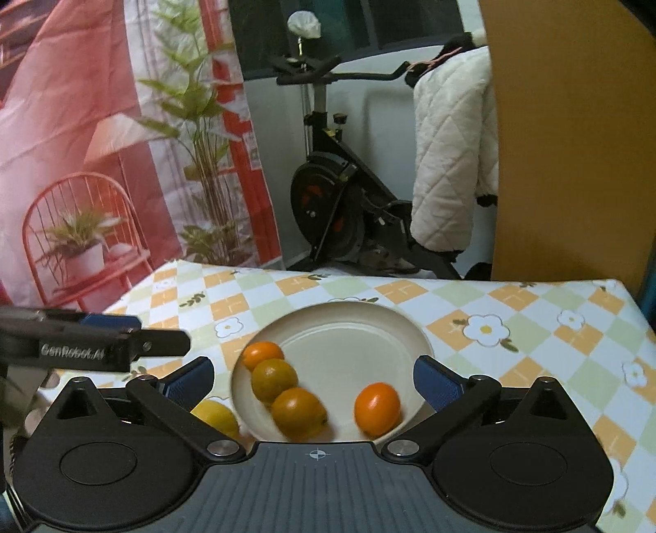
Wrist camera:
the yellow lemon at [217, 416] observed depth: 22cm
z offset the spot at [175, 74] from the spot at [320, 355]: 43cm
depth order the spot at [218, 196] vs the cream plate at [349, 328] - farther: the spot at [218, 196]
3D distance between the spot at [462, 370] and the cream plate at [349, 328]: 14cm
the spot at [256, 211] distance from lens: 114cm
